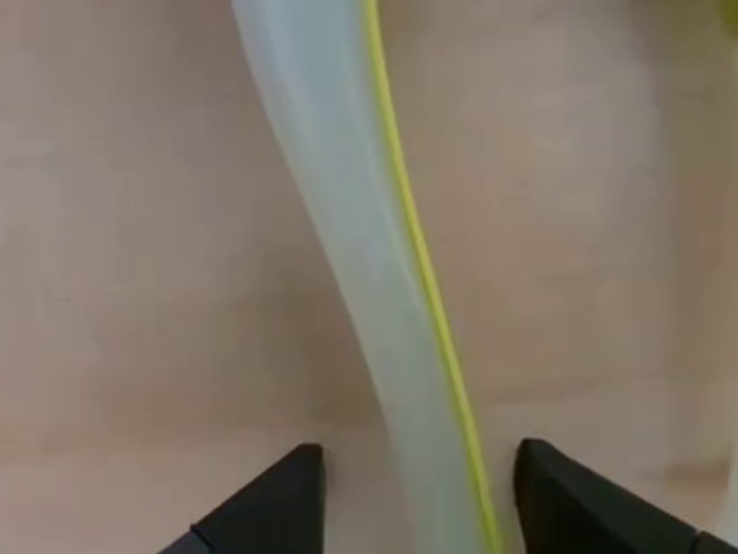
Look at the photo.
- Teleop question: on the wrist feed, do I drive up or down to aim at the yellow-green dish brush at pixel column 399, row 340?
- Up
